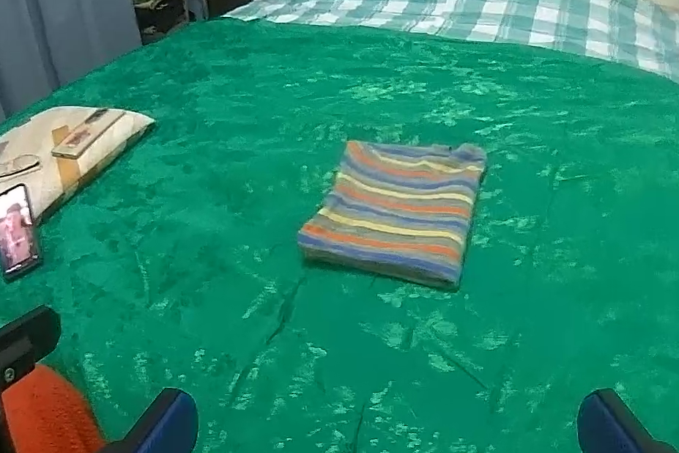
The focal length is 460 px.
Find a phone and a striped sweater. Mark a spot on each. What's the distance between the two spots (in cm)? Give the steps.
Phone: pixel (14, 230), depth ~ 53.1 cm
Striped sweater: pixel (397, 210), depth ~ 58.2 cm
Gap across the image ~ 59.0 cm
Depth gap = 58.2 - 53.1 = 5.1 cm
Distance = sqrt(gap across the image**2 + depth gap**2) = sqrt(59.0**2 + 5.1**2) = 59.2 cm
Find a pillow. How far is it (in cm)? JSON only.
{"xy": [63, 177], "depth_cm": 62.9}
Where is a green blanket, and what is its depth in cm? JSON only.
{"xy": [388, 448], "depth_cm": 37.1}
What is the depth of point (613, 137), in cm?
75.3
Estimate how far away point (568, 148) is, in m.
0.717
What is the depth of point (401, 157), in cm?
66.7
